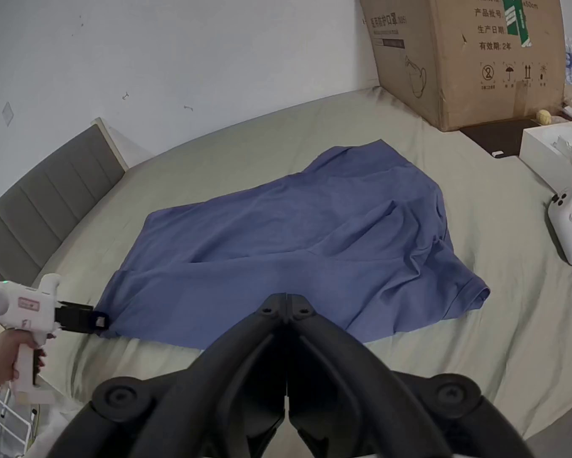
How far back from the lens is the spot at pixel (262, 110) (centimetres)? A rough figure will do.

around 105 cm

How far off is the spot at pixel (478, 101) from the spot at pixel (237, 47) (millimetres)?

around 964 mm

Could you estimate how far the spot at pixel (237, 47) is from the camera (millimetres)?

around 839 mm

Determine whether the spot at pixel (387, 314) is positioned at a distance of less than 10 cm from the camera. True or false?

false

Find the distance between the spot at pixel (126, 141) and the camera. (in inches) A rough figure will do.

around 46 in

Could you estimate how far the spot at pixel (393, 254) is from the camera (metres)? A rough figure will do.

around 0.29 m

